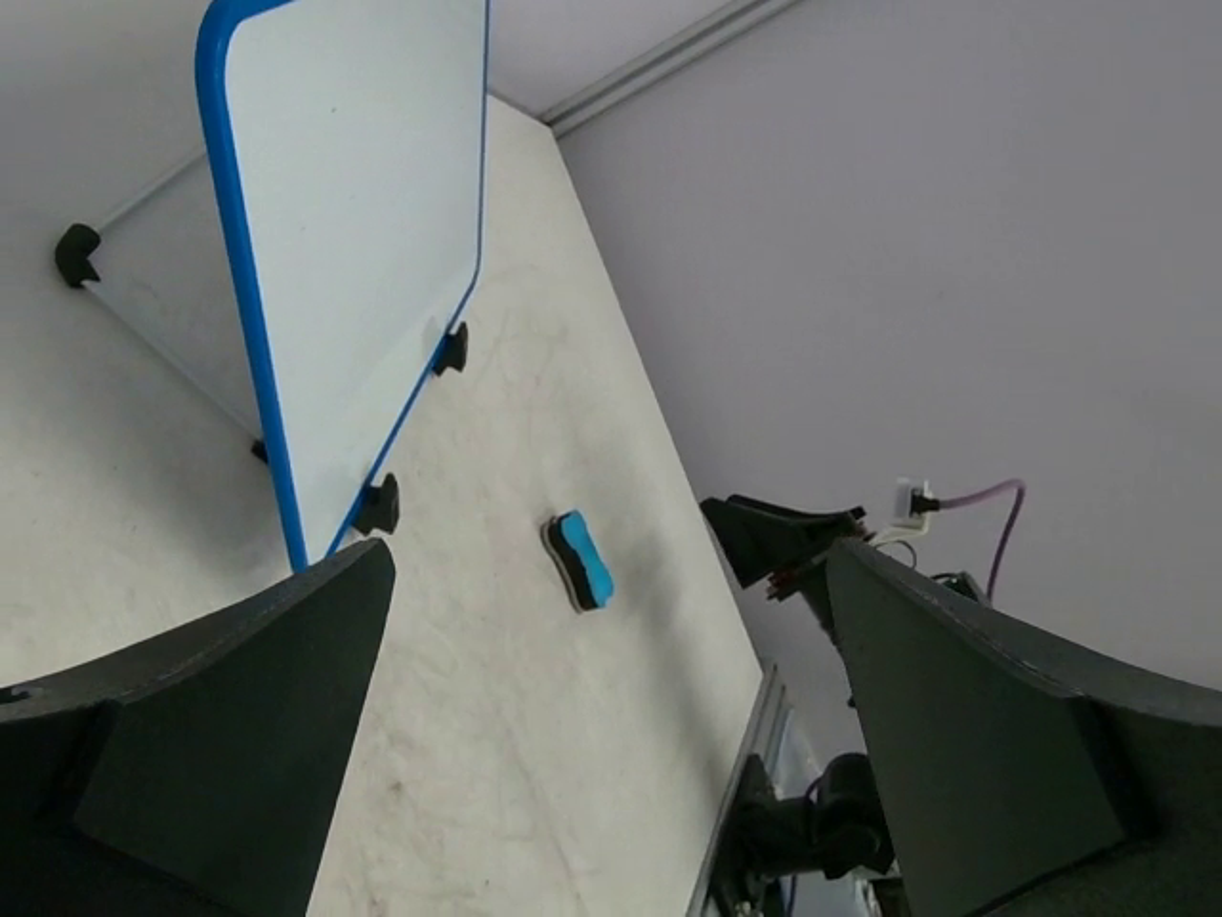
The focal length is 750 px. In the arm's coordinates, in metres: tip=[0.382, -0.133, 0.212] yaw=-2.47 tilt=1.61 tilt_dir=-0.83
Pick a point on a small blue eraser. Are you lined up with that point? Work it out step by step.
Small blue eraser: at (566, 533)
Spot straight below the gripper: (35, 765)
Offset right in the picture ≈ 0.241 m
Offset up in the picture ≈ 0.252 m
Picture right, in the arm's axes = (cos(yaw), sin(yaw)) = (cos(-2.47), sin(-2.47)) = (-0.783, -0.622)
Picture up, in the arm's axes = (-sin(yaw), cos(yaw)) = (0.622, -0.783)
Move = offset right · picture right + offset up · picture up = 0.241 · (-0.783, -0.622) + 0.252 · (0.622, -0.783) = (-0.032, -0.347) m
New position = tip + move = (0.382, -0.133) + (-0.032, -0.347) = (0.350, -0.480) m
Distance to move = √((-0.032)² + (-0.347)²) = 0.348 m
Lined up (within 0.02 m)? 0.348 ≥ 0.02, so no
